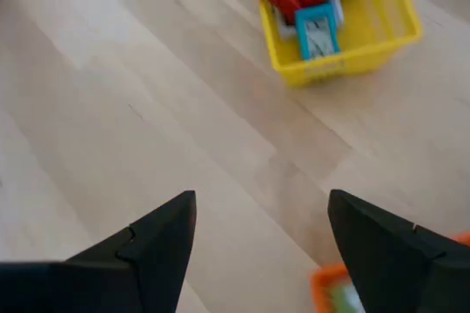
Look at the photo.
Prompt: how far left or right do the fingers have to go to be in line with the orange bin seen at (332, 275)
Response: Right by 0.049 m.

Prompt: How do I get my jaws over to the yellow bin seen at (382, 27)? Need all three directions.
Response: Right by 0.118 m, then up by 0.075 m, then forward by 0.181 m.

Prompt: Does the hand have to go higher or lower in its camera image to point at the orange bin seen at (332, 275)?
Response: Down.

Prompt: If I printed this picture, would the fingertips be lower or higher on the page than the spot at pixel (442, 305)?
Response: Higher.

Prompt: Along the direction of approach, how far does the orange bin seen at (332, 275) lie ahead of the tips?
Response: 0.047 m.

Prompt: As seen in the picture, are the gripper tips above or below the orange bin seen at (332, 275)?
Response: Above.

